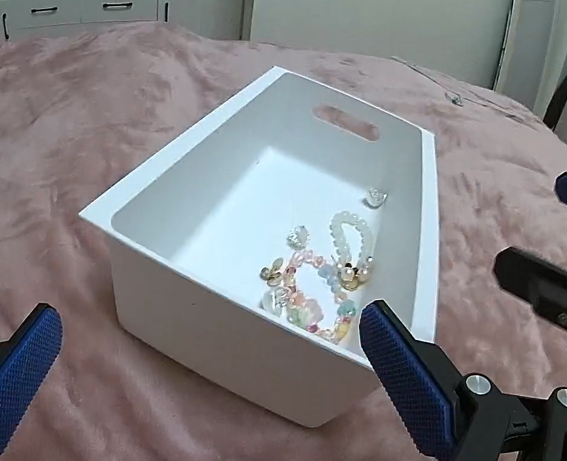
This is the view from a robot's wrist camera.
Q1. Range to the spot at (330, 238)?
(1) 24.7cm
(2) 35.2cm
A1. (2)

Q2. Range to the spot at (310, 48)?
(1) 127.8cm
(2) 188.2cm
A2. (1)

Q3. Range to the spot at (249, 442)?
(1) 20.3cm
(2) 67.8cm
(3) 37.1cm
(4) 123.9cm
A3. (1)

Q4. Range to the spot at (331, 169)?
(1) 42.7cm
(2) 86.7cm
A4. (1)

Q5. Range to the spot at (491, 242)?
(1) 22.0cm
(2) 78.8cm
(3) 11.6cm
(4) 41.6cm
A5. (4)

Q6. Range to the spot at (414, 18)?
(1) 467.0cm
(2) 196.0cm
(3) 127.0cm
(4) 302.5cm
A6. (3)

